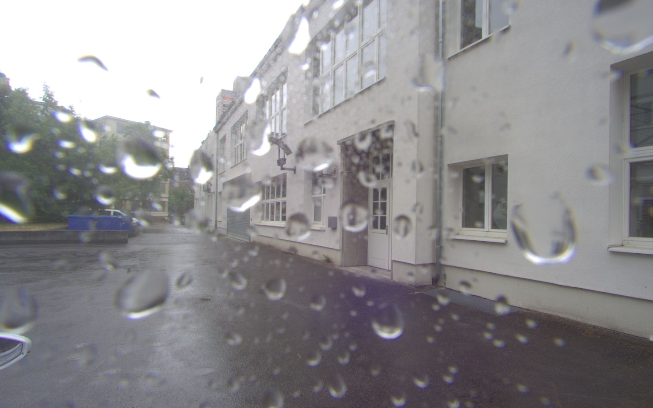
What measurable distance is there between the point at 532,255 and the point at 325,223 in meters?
6.40

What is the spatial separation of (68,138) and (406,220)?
78.7ft

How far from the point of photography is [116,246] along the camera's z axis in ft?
47.8

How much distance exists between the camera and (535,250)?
535 centimetres

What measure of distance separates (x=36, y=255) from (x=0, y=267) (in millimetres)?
2620

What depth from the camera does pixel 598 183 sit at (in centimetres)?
463

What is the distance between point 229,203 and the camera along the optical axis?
2404 centimetres

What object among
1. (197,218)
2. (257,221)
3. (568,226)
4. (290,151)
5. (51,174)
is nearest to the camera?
(568,226)

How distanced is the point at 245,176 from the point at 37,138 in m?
13.5

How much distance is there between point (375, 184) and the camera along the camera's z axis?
380 inches

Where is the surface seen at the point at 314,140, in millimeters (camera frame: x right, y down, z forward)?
(-439, -2290, 11414)

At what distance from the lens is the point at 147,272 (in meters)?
8.67

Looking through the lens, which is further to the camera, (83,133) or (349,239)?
(83,133)

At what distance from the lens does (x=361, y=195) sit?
9.85 meters

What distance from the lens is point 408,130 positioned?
23.7ft

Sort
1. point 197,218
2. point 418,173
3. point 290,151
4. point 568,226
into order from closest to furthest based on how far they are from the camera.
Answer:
point 568,226 → point 418,173 → point 290,151 → point 197,218

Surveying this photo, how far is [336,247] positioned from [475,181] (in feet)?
17.6

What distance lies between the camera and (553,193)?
16.8 feet

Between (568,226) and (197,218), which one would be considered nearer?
(568,226)

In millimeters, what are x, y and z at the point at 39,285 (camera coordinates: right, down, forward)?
(-5846, 1472, 6789)

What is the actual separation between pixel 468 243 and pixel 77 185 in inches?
956

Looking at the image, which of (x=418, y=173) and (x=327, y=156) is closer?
(x=418, y=173)

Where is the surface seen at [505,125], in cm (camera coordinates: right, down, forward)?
(314, -143, 588)
